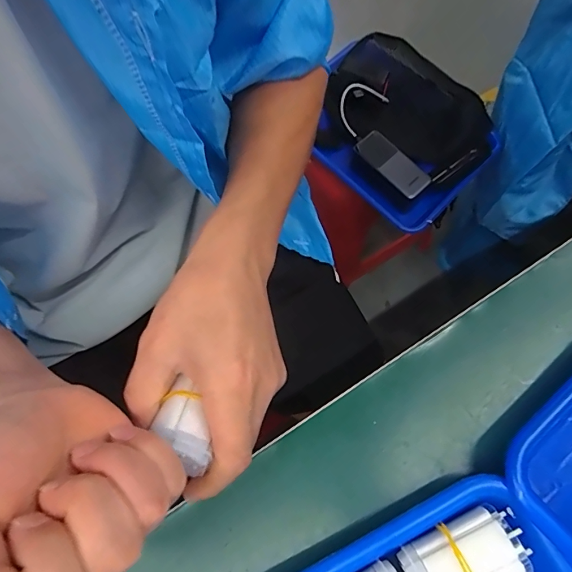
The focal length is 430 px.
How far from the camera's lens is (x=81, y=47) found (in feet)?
0.761

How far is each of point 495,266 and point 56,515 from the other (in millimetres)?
1006

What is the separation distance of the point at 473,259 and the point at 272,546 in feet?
3.052

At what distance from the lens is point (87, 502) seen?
17.4 centimetres

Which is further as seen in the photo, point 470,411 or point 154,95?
point 470,411

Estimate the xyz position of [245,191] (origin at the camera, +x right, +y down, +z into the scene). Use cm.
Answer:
(-2.7, -6.3, 29.4)

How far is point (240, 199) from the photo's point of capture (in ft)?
0.941

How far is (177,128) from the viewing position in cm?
26.5

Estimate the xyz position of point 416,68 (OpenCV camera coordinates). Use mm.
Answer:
(228, -375, 756)

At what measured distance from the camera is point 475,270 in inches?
40.10

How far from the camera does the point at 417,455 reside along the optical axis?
0.262 m

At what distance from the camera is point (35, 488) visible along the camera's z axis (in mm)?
183

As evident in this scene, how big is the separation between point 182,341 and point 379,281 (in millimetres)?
901

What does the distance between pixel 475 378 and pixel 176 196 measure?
30.4cm

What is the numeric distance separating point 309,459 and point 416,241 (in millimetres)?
946

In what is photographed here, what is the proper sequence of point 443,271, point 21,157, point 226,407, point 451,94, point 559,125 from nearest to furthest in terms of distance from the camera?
point 226,407 → point 21,157 → point 559,125 → point 451,94 → point 443,271

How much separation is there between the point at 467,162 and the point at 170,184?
512 mm

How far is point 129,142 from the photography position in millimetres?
325

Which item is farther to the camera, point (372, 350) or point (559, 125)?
point (559, 125)

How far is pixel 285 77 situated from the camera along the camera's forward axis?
34.5 centimetres

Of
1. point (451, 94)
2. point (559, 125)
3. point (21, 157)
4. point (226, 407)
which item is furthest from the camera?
point (451, 94)

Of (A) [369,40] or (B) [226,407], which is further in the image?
(A) [369,40]

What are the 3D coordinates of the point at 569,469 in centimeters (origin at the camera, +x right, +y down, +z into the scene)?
(17.6, 11.4, 25.2)
